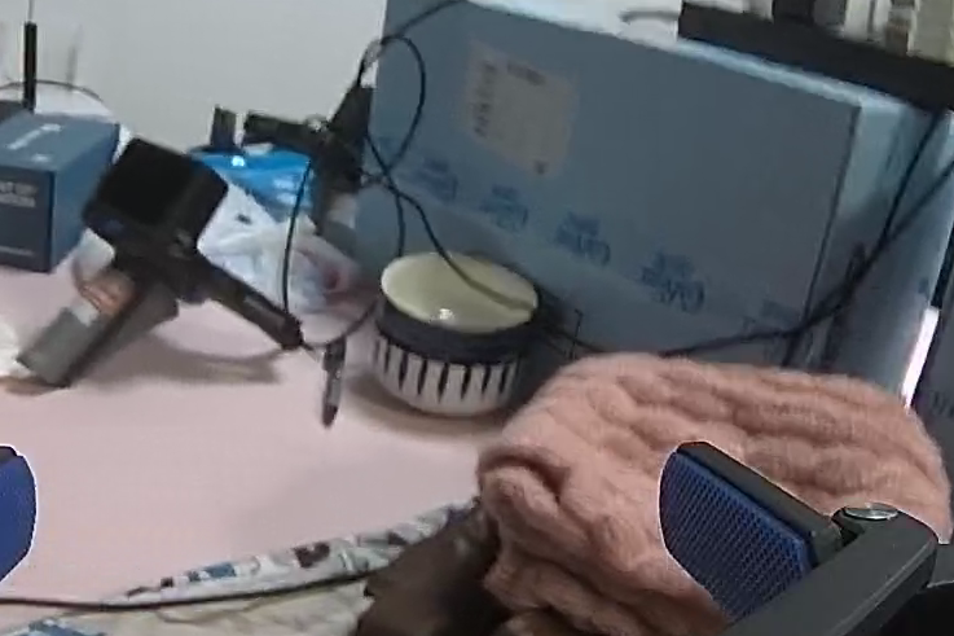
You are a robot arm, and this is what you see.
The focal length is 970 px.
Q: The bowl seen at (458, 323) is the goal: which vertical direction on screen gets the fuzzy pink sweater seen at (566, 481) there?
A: up
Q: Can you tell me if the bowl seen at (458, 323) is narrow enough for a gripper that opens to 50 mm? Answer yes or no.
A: no
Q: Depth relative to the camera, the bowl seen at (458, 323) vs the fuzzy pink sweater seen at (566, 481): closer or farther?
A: farther
